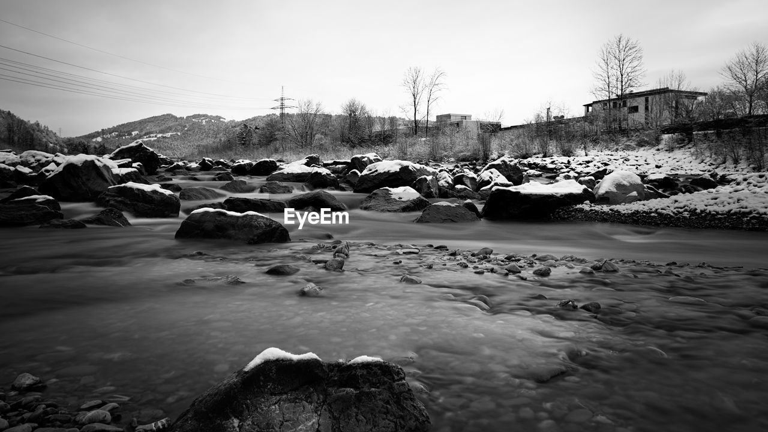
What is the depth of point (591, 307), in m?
3.143
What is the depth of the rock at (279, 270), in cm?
440.2
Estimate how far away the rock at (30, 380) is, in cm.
197.9
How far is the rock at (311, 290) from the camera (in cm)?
366.2
